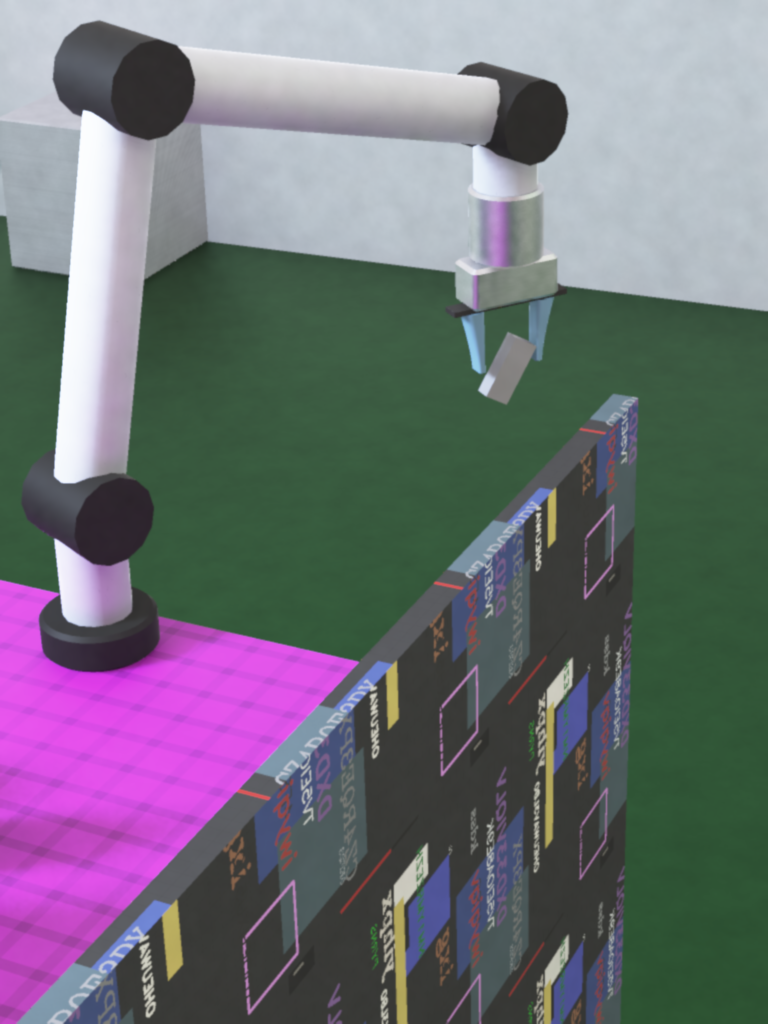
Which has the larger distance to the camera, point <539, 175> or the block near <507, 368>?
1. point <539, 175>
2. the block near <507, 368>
1.

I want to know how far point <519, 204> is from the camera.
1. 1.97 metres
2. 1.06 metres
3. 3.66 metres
1.

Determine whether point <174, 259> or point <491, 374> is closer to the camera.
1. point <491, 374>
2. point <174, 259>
1.

